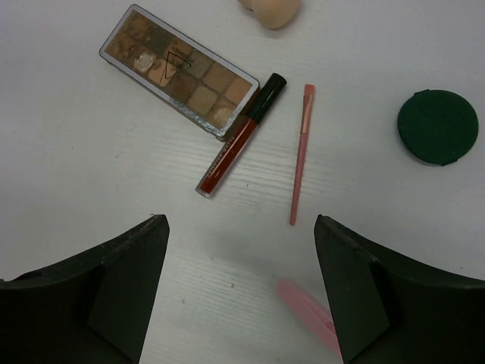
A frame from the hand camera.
Q: Could you figure out which of the matt green compact and the glossy-lidded palette is farther away?
A: The glossy-lidded palette
Q: The matt green compact — how wide is it in reality, in inches?
A: 2.0 inches
